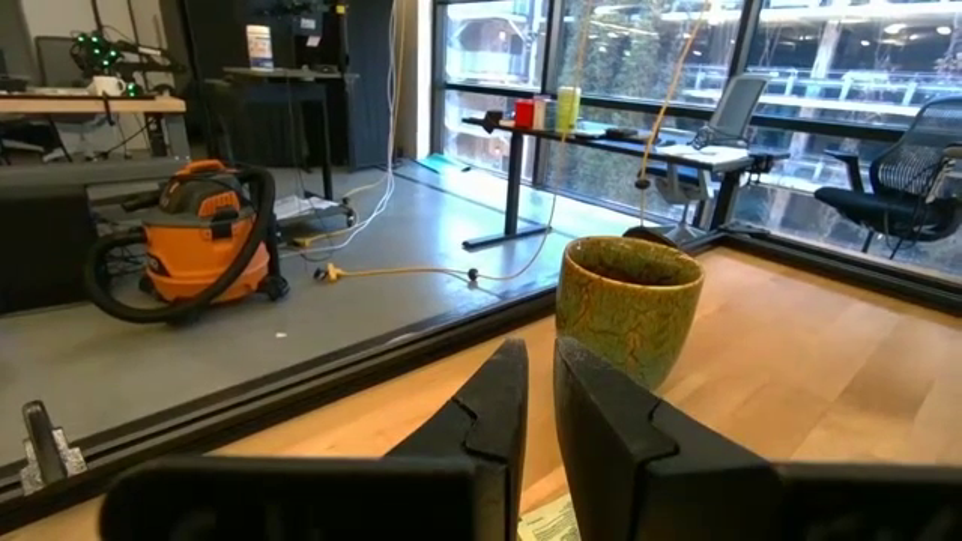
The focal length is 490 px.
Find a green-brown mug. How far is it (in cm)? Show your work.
Location: (647, 323)
Opposite edges: (560, 285), (689, 328)
Apparent size = √((689 - 560)² + (328 - 285)²) = 136 px
Real size ≈ 9.4 cm
Distance from the camera = focal length × real size / apparent size = 490 × 9.4 / 136 = 33.9 cm
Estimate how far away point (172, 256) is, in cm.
211.3
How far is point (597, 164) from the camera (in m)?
3.86
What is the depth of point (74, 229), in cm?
218.2
